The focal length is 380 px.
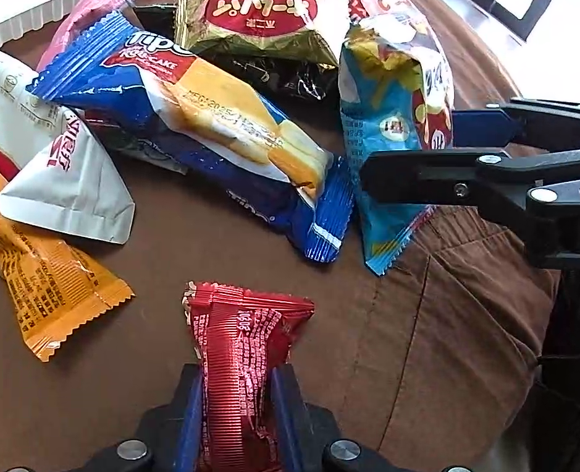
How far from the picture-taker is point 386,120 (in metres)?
0.160

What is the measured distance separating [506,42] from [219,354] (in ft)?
7.347

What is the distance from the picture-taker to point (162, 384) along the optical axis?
0.130m

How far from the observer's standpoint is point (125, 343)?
132 mm

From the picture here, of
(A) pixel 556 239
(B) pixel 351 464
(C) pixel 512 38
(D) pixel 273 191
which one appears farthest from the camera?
(C) pixel 512 38

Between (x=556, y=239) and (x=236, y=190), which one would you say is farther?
(x=236, y=190)

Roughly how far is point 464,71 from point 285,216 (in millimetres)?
235

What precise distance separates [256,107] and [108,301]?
10.4 centimetres

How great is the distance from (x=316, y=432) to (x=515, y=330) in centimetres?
15.7

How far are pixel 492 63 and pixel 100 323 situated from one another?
1.250 ft

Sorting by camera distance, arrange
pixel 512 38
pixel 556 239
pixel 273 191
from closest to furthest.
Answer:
pixel 556 239 < pixel 273 191 < pixel 512 38

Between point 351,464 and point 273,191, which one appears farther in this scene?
point 273,191

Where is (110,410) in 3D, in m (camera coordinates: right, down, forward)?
(-0.065, 0.064, 0.117)

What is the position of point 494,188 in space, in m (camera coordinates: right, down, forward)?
(0.064, -0.016, 0.105)

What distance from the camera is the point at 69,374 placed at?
118 mm

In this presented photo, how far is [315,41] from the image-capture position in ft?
0.590

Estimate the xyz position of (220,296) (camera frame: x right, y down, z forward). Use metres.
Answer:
(-0.024, 0.021, 0.130)

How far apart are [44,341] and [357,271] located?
0.452 feet

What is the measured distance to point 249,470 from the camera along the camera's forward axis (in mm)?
98

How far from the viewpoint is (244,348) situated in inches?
4.81

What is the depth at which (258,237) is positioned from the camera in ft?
0.559

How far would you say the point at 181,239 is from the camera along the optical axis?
0.160 meters
